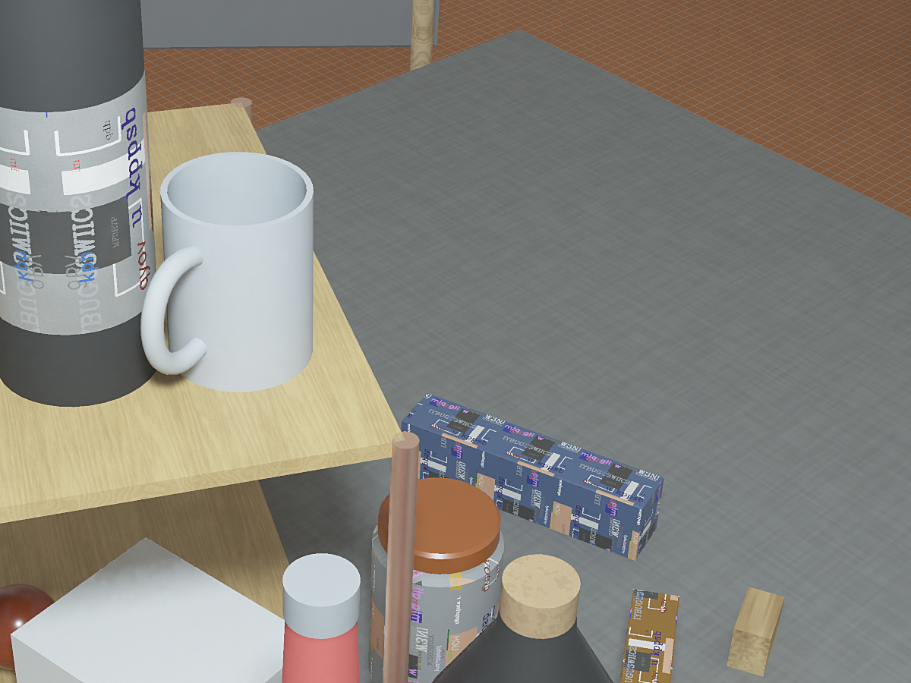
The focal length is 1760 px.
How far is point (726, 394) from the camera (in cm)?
130.1
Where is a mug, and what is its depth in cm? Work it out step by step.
Pixel: (233, 273)
Edge pixels: (226, 391), (228, 152)
Size in the image = √((228 - 226)² + (391 - 152)²) = 239 px
Real size ≈ 11.0 cm
Distance = focal length · real size / size in the image = 1760 · 11.0 / 239 = 81.0 cm
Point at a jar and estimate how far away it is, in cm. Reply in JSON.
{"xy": [441, 576], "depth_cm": 96.7}
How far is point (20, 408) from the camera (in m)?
0.796
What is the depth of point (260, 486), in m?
1.176
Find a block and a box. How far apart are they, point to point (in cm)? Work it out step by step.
Block: pixel (755, 631), depth ≈ 105.3 cm
Box: pixel (538, 476), depth ≈ 114.8 cm
Difference in the image plane ≈ 15.2 cm
Depth difference = 114.8 - 105.3 = 9.5 cm
Total distance = √(difference in the image plane² + depth difference²) = √(15.2² + 9.5²) = 17.9 cm
